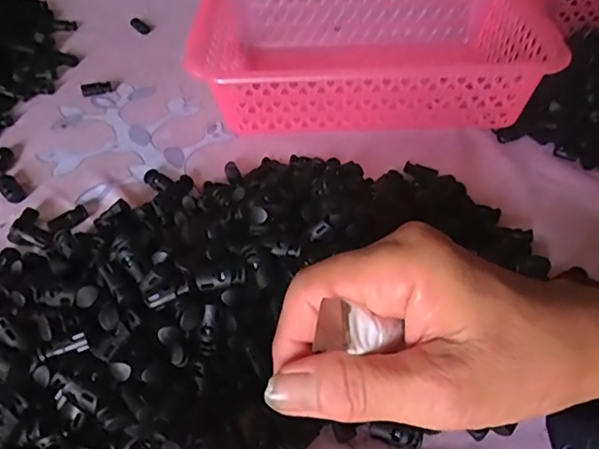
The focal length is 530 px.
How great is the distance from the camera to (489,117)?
1.464ft

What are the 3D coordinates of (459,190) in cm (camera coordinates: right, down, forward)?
(12.3, -2.7, 40.8)

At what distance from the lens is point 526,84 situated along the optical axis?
1.342 ft

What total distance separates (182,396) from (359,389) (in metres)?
0.127

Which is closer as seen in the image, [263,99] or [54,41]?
[263,99]

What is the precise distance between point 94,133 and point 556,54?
1.272ft

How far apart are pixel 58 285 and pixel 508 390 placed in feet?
0.766

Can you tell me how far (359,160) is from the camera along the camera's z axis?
446 millimetres

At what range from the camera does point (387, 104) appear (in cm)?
43.0

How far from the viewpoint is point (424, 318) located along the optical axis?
0.192 meters

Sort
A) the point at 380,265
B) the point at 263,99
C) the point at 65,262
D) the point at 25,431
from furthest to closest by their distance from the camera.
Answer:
the point at 263,99 → the point at 65,262 → the point at 25,431 → the point at 380,265

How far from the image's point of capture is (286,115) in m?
0.441

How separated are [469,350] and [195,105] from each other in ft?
1.254

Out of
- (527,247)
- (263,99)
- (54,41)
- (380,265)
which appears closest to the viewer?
(380,265)

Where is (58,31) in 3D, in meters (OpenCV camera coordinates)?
(-0.264, -0.212, 0.579)

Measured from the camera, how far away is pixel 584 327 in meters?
0.200

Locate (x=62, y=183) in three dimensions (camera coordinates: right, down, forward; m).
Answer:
(-0.185, -0.032, 0.415)

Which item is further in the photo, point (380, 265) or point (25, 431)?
point (25, 431)

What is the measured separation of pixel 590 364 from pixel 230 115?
33.3 cm

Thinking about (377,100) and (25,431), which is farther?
(377,100)

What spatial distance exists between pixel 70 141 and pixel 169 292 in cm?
23.5

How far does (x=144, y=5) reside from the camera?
0.633 metres

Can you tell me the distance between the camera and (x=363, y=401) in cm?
18.6
